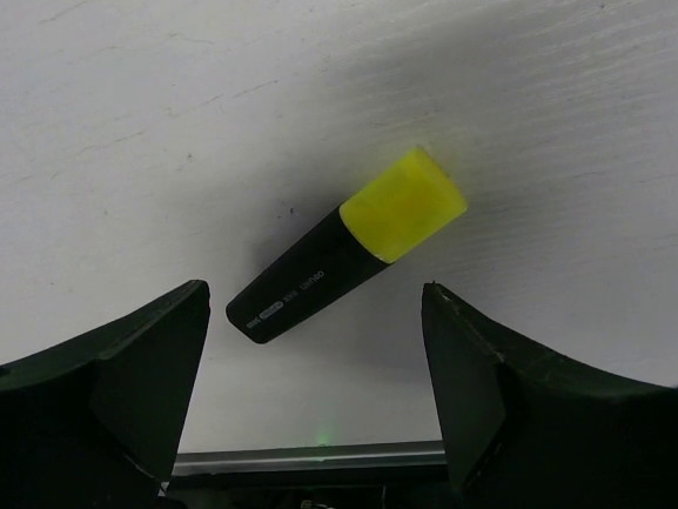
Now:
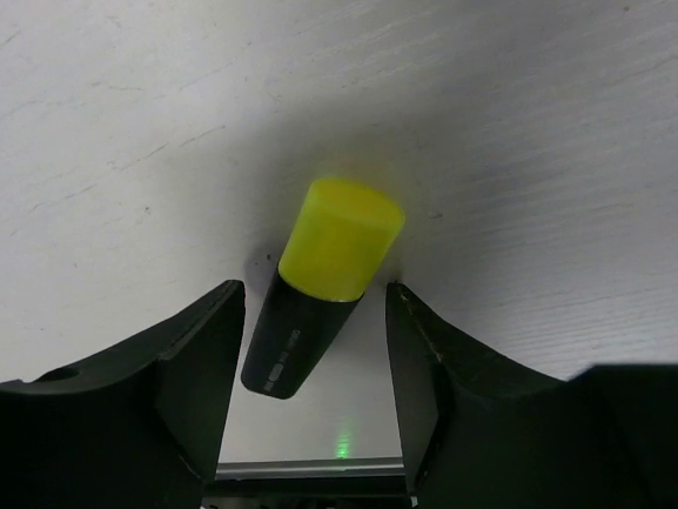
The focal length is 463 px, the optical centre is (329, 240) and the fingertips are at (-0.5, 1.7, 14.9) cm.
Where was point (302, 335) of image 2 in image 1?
[322, 280]
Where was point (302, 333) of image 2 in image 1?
[324, 277]
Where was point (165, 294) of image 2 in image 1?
[184, 247]
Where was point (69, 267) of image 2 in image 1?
[99, 214]
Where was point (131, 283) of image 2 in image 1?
[154, 234]
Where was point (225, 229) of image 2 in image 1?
[255, 180]
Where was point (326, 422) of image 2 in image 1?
[305, 409]
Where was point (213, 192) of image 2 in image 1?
[253, 142]
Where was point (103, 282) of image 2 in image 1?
[128, 232]
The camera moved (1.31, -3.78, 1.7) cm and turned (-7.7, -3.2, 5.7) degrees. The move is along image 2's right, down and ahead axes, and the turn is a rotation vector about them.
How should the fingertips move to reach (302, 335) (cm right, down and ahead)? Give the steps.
Same point in image 1: (322, 280)
Lens distortion: small
With the camera's turn undone = (322, 280) rotated by (7.7, 3.2, -5.7) degrees = (349, 217)
Parallax in y = 217 - 335 = -118 px
Pixels from centre = 217 - 240 = -23 px
Depth = (focal length × move down - pixels from centre × move ahead) / parallax = (463 × (-3.78) - (-23) × 1.7) / (-118) = (-1750.14 - (-39.1)) / (-118) = -1711.04 / (-118) = 14.5 cm
Right of the camera = (x - centre x) × depth / focal length = (302 - 329) × 14.5 / 463 = -0.8 cm
Down from the camera = (y - centre y) × depth / focal length = (335 - 240) × 14.5 / 463 = 3.0 cm
From the fingertips = (right, down, depth) - fingertips = (-0.8, 3.0, 14.5) - (-0.5, 1.7, 14.9) = (-0.3, 1.3, -0.4) cm
Would the fingertips close on that exact spot? yes
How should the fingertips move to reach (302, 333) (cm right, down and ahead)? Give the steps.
Same point in image 1: (324, 277)
Lens distortion: small
With the camera's turn undone = (324, 277) rotated by (7.7, 3.2, -5.7) degrees = (350, 214)
Parallax in y = 214 - 333 = -119 px
Pixels from centre = 214 - 240 = -26 px
Depth = (focal length × move down - pixels from centre × move ahead) / parallax = (463 × (-3.78) - (-26) × 1.7) / (-119) = (-1750.14 - (-44.2)) / (-119) = -1705.94 / (-119) = 14.3 cm
Right of the camera = (x - centre x) × depth / focal length = (302 - 329) × 14.3 / 463 = -0.8 cm
Down from the camera = (y - centre y) × depth / focal length = (333 - 240) × 14.3 / 463 = 2.9 cm
From the fingertips = (right, down, depth) - fingertips = (-0.8, 2.9, 14.3) - (-0.5, 1.7, 14.9) = (-0.3, 1.2, -0.6) cm
Would the fingertips close on that exact spot? yes
